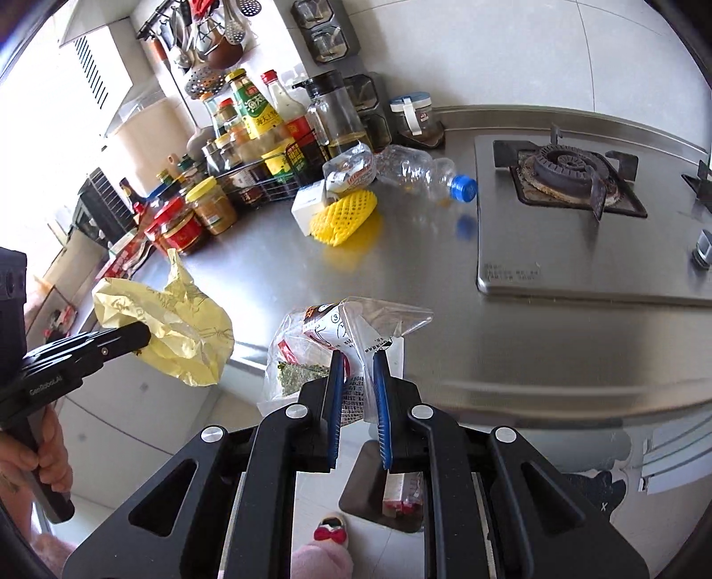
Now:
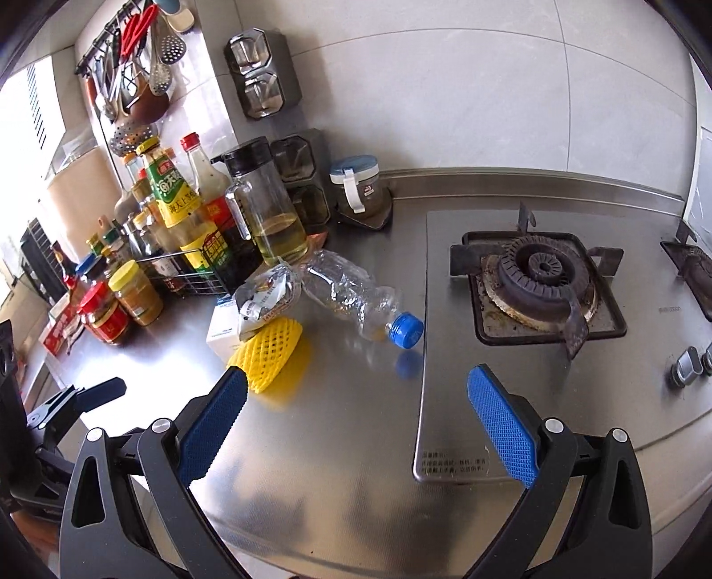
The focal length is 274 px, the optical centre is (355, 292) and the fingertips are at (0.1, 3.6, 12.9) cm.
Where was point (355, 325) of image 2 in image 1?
[421, 192]
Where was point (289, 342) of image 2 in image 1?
[366, 206]
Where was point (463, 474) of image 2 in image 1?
[521, 282]
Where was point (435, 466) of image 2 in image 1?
[496, 275]
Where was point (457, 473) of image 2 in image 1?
[516, 280]
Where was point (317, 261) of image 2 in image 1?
[389, 154]
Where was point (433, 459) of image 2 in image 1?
[494, 270]
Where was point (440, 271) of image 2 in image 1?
[487, 167]
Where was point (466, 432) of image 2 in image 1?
[518, 254]
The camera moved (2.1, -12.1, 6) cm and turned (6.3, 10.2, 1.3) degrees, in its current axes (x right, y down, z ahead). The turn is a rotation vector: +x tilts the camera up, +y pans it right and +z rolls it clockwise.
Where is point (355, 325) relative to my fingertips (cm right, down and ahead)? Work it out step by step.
In image 1: (421, 192)
Lens distortion: small
Corrected for the turn = (421, 192) rotated by (-6.3, -10.2, -1.3) degrees = (368, 226)
Parallax in y = 226 − 325 = -99 px
Pixels from centre = 226 − 292 = -66 px
Depth = (focal length × move down − pixels from centre × move ahead) ÷ parallax = (274 × (-12.1) − (-66) × 6) ÷ (-99) = (-3315.4 − (-396)) ÷ (-99) = -2919.4 ÷ (-99) = 29.5 cm
Right of the camera = (x − centre x) × depth ÷ focal length = (355 − 355) × 29.5 ÷ 274 = 0.0 cm
Down from the camera = (y − centre y) × depth ÷ focal length = (325 − 292) × 29.5 ÷ 274 = 3.6 cm
From the fingertips = (right, down, depth) − fingertips = (0.0, 3.6, 29.5) − (0.1, 3.6, 12.9) = (-0.1, 0.0, 16.6) cm
Is that point where the fingertips would close? no
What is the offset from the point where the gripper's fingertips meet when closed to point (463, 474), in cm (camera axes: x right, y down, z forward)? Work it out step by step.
In image 1: (521, 282)
Lens distortion: too large to triangulate
Depth ≈ 15.6 cm
Right of the camera ≈ 7.9 cm
Down from the camera ≈ 13.3 cm
From the fingertips = (right, down, depth) − fingertips = (7.9, 13.3, 15.6) − (0.1, 3.6, 12.9) = (7.8, 9.7, 2.7) cm
Is that point where the fingertips would close? no
